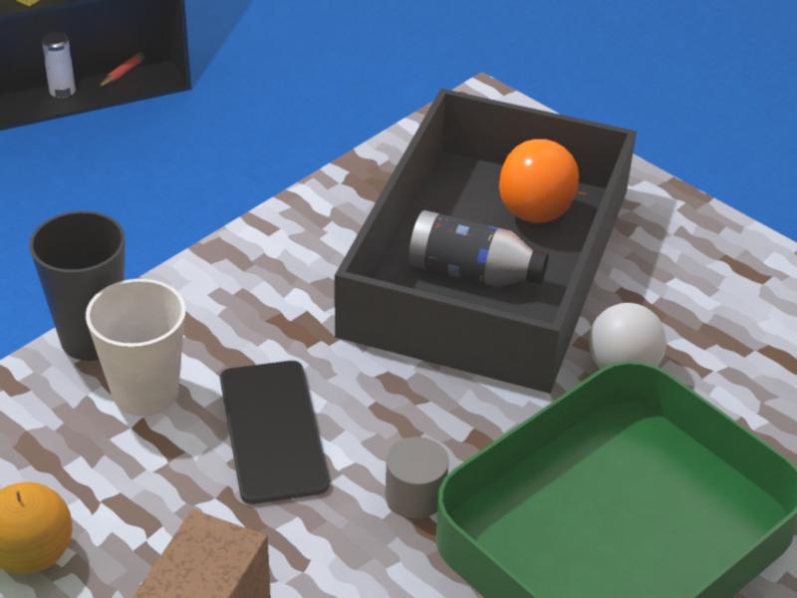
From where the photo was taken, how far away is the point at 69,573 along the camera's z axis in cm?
117.0

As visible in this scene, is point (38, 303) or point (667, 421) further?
point (38, 303)

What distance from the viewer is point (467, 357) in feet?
4.359

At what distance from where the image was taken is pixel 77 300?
127.8 centimetres

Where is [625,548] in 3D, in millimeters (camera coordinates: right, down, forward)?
(178, 196, 1198)

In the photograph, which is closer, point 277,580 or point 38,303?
point 277,580

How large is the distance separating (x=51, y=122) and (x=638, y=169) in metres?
1.881

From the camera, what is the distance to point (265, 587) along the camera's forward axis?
1133 mm

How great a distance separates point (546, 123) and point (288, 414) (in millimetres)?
421

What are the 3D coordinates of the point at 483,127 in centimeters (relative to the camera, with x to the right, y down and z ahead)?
(8.5, -17.2, 153.3)

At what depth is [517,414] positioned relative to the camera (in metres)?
1.305

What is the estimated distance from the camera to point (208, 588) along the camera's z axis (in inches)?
41.98

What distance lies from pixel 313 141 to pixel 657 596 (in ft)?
6.826

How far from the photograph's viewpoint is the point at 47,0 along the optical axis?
3011mm

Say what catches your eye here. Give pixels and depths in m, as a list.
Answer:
- bottle (474, 251): 1.387 m
- cup (77, 287): 1.266 m

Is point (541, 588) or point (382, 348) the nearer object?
point (541, 588)

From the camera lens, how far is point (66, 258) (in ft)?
4.361

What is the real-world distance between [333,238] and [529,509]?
37.3 centimetres
